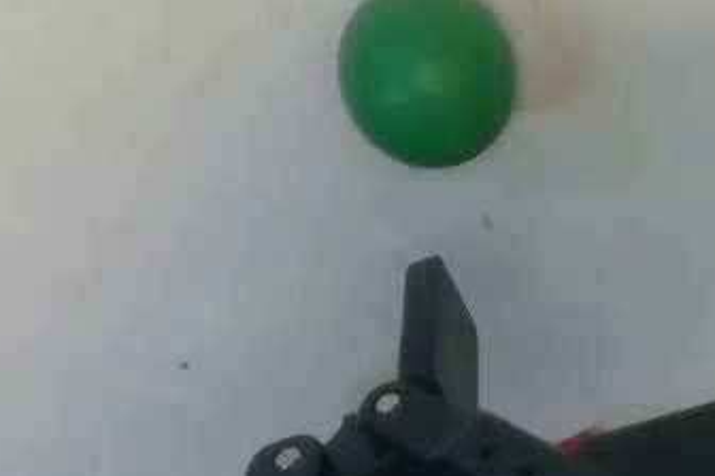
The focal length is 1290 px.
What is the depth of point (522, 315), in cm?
38.6
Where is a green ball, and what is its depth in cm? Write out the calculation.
Pixel: (428, 60)
Endpoints: (339, 73), (513, 73)
Size in the image = 513 - 339 = 174 px
Physical size: about 4.1 cm
Distance = focal length * physical size / size in the image = 1290 * 4.1 / 174 = 30.4 cm
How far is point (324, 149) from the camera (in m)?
0.352
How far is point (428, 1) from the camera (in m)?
0.296
